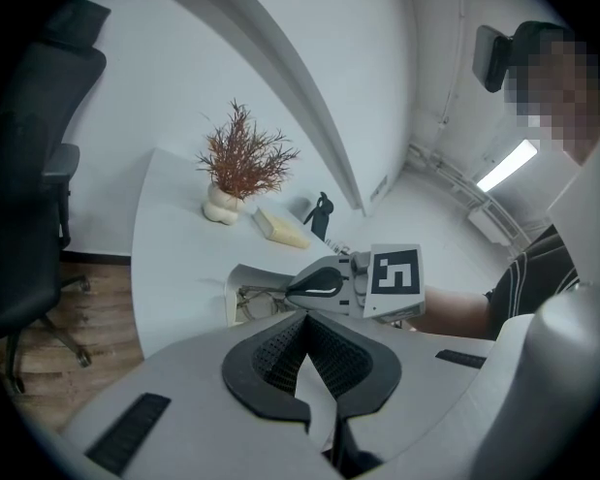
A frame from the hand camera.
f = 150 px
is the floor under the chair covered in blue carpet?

No, it's brown wood-look flooring.

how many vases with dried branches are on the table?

There is one vase with dried branches.

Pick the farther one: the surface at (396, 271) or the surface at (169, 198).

surface at (169, 198)

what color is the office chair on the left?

The office chair is black.

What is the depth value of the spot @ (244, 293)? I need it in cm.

21.2

